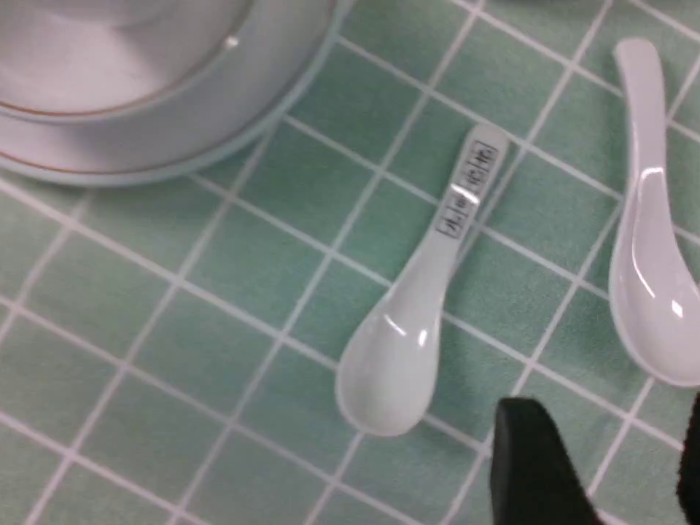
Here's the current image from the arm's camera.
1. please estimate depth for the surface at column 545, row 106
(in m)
0.282
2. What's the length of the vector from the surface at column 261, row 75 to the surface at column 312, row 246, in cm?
6.9
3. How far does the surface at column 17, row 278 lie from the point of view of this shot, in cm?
26.6
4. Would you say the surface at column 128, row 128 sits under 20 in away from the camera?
yes
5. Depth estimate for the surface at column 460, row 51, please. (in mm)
283
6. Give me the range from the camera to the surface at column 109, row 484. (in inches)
10.4
